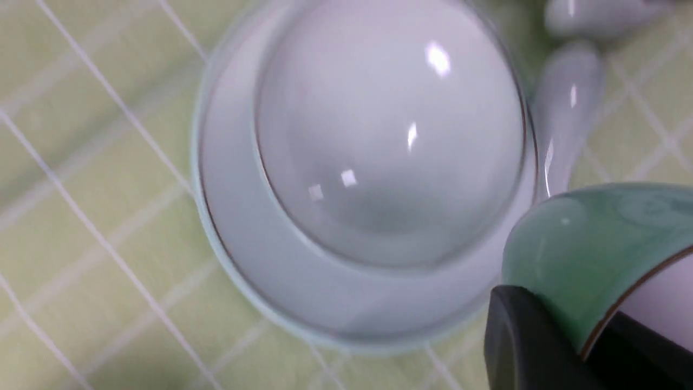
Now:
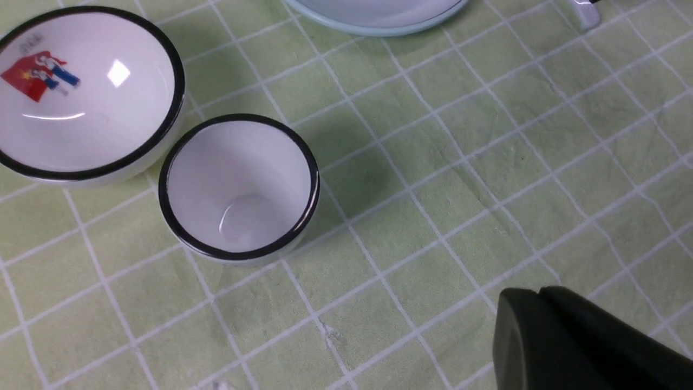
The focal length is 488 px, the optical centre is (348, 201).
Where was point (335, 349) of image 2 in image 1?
out of view
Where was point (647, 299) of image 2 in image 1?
out of view
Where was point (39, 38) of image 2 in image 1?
out of view
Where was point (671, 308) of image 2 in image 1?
out of view
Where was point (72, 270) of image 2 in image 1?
out of view
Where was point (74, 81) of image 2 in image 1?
out of view
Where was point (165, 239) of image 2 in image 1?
out of view
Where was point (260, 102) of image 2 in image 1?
out of view
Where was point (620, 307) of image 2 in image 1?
out of view
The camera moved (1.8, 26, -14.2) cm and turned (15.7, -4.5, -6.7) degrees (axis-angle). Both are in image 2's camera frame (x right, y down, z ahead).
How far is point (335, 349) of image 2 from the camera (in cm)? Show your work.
In image 1: out of view, so can't triangulate
Depth by eye ≈ 29.0 cm
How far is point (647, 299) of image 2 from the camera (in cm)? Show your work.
In image 1: out of view, so can't triangulate
Depth by eye ≈ 32.1 cm
